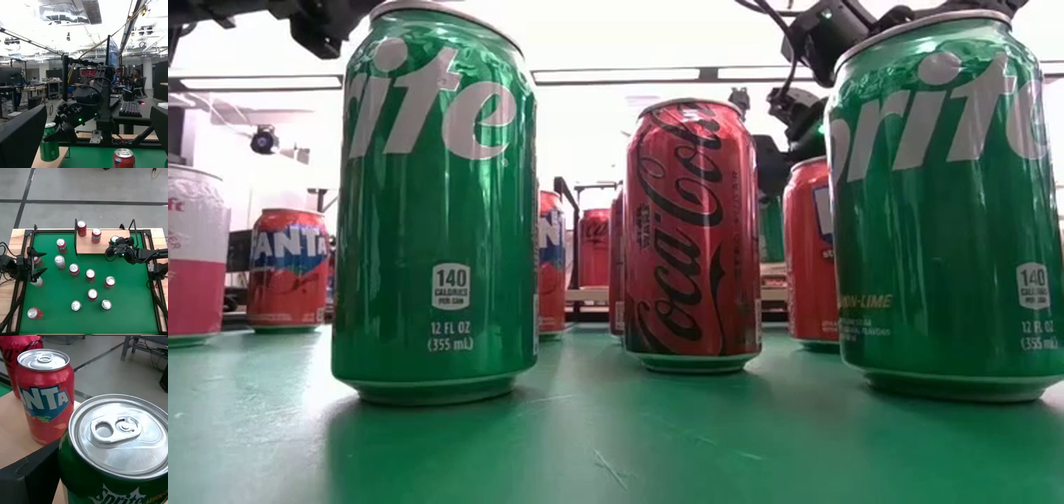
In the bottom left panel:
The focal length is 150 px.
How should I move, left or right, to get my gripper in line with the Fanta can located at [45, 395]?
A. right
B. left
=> B. left
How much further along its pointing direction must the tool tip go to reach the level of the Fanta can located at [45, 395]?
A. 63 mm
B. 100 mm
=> A. 63 mm
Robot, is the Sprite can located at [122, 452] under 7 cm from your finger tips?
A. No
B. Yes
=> B. Yes
